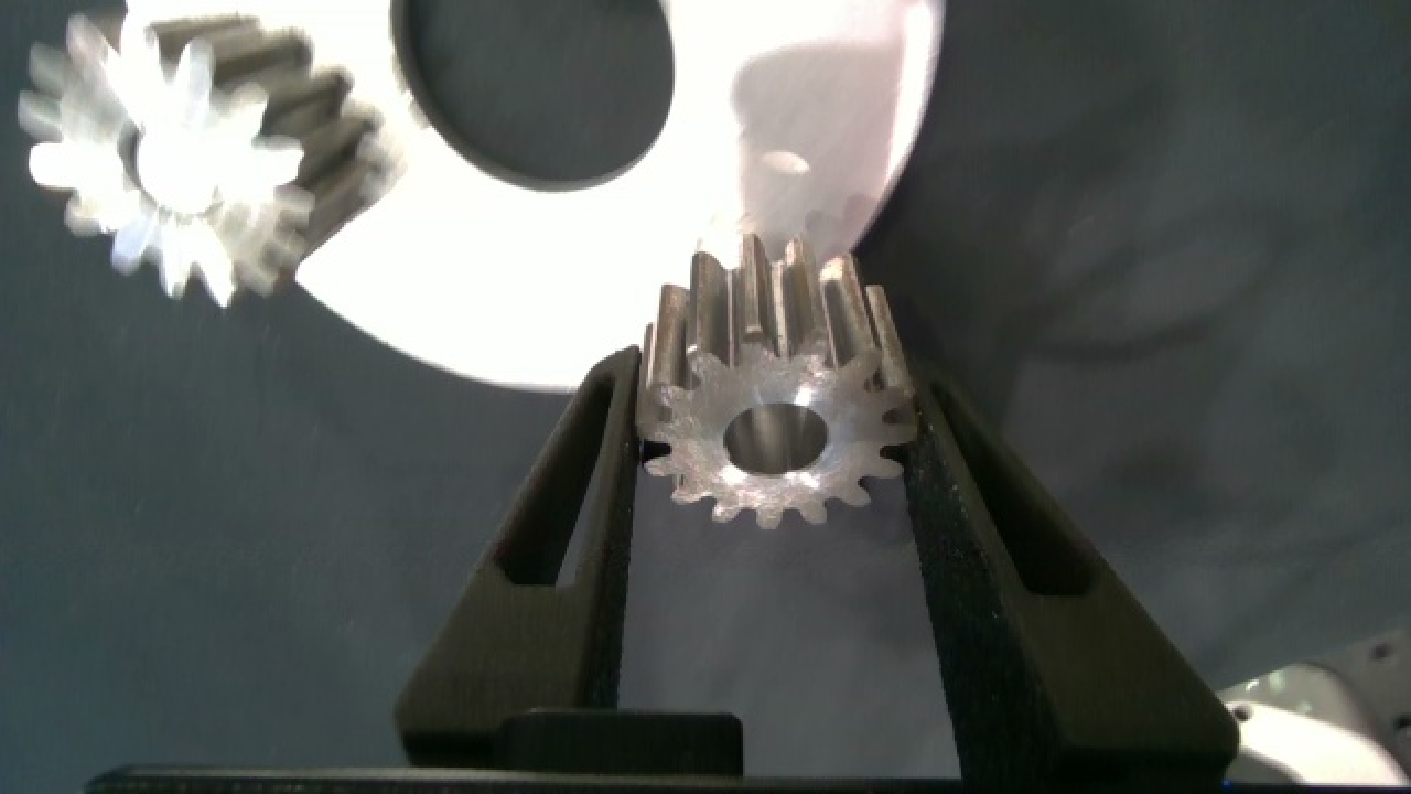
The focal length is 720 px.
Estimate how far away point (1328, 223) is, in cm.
14.9
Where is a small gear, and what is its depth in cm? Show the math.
Location: (777, 395)
Opposite edges: (642, 382), (909, 382)
Size in the image = 909 - 642 = 267 px
Real size ≈ 3.7 cm
Distance from the camera = focal length * real size / size in the image = 720 * 3.7 / 267 = 10.0 cm
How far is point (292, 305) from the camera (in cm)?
15.9
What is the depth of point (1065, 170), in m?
0.143
